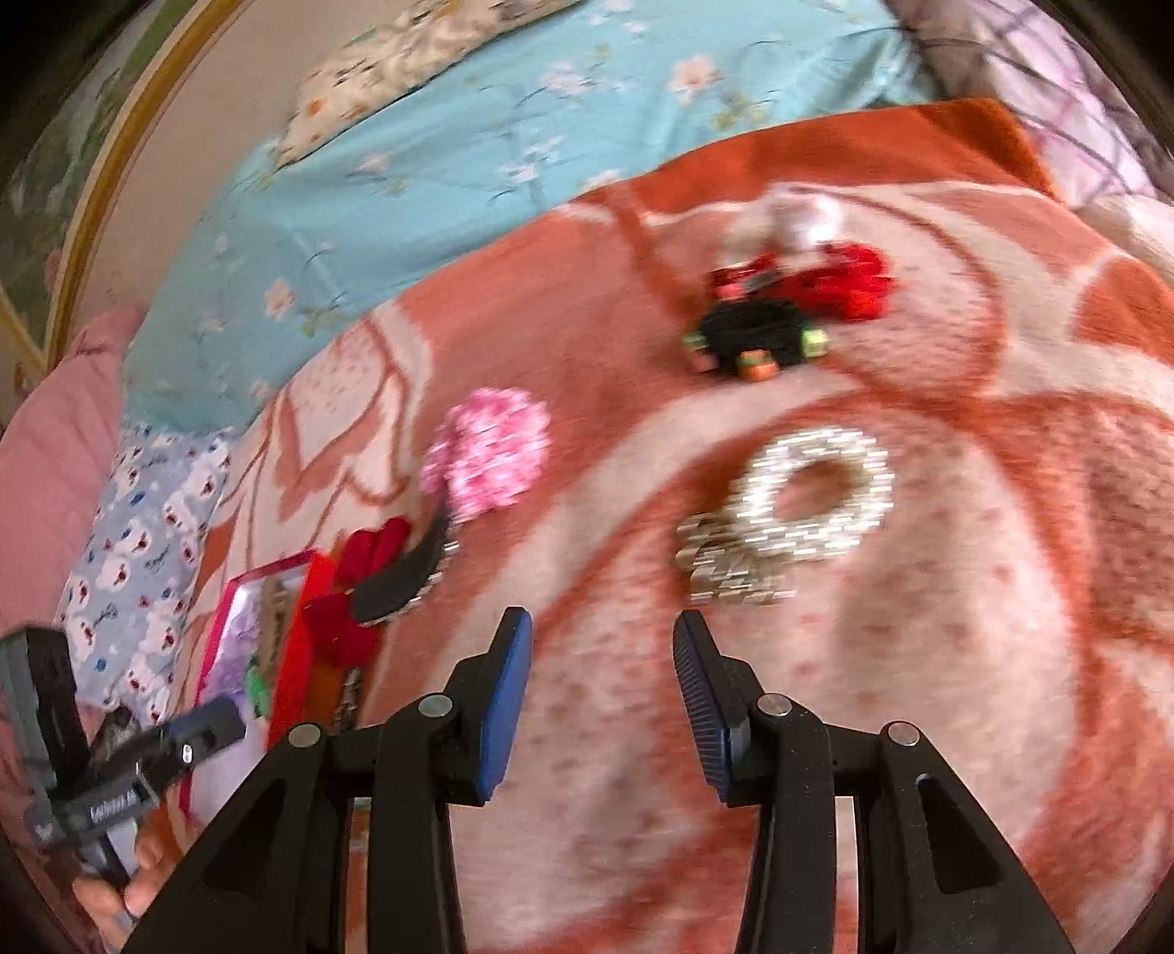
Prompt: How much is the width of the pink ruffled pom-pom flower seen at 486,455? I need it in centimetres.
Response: Roughly 7.8 centimetres.

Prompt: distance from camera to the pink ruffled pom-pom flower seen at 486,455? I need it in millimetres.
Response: Roughly 254 millimetres.

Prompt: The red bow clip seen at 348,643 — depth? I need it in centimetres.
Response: Roughly 27.0 centimetres.

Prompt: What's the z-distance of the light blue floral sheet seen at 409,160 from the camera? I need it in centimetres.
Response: Roughly 36.9 centimetres.

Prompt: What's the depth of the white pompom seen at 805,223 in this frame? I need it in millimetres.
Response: Roughly 227 millimetres.

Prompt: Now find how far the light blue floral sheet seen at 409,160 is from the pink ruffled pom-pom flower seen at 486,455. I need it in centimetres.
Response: Roughly 40.6 centimetres.

